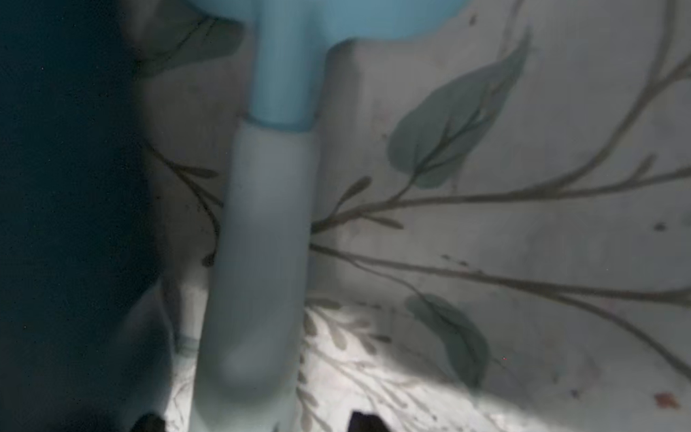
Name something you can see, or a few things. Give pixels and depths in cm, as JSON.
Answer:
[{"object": "pale blue rake", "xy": [267, 273], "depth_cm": 9.3}]

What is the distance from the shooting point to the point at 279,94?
3.25 inches

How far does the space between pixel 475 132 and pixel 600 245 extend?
0.032 meters

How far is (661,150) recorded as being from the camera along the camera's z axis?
9.5cm

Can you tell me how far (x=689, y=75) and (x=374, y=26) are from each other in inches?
2.21

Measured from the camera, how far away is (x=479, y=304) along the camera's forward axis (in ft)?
0.360

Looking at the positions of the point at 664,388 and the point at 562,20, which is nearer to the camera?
the point at 562,20

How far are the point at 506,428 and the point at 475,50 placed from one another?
8.0 centimetres

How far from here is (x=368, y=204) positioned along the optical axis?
0.106 m

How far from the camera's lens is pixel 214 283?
0.097m

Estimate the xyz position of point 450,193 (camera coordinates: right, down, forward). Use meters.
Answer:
(0.021, -0.005, 0.103)

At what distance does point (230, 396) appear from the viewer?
10.0 centimetres

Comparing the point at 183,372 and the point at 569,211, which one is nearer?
the point at 569,211

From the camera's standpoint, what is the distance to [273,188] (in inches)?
3.45

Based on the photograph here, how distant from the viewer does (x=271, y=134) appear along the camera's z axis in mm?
85

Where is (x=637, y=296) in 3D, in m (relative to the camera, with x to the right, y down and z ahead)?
(0.057, 0.014, 0.105)

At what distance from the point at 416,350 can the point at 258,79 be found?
7.0 centimetres
